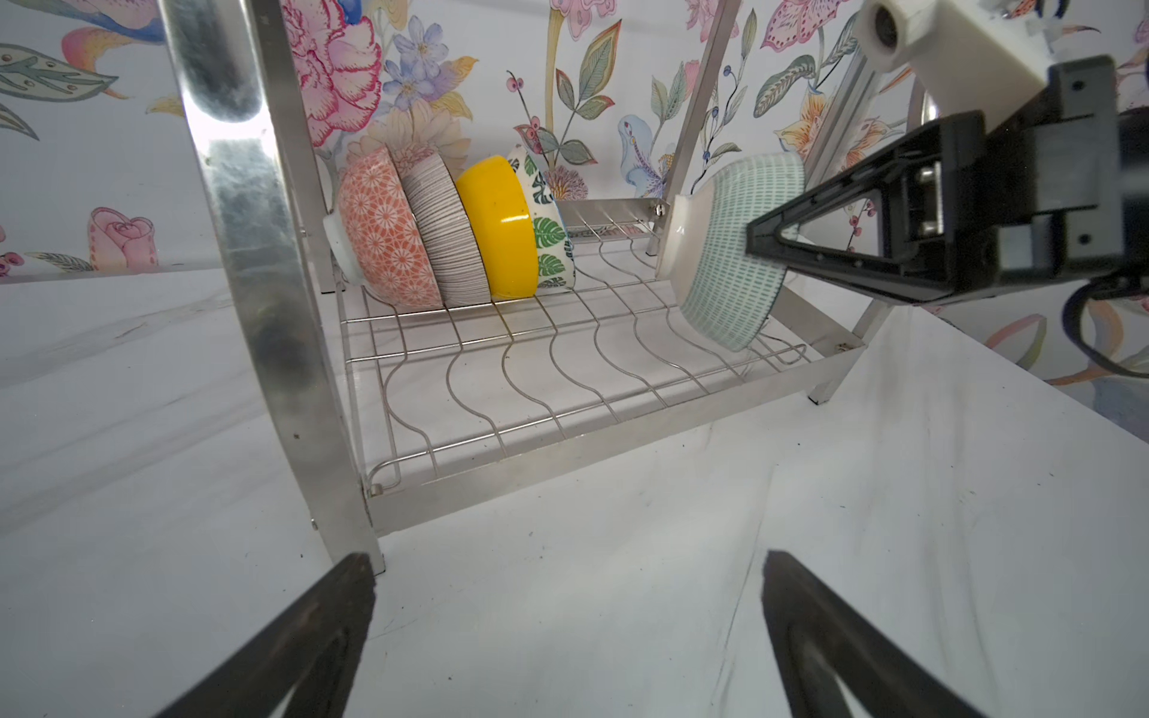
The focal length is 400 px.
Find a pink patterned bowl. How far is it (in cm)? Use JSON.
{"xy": [380, 228], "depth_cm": 25.5}
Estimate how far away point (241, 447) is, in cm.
24.9
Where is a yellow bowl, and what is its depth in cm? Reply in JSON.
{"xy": [488, 185], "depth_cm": 29.0}
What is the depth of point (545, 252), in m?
0.309
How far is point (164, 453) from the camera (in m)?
0.240
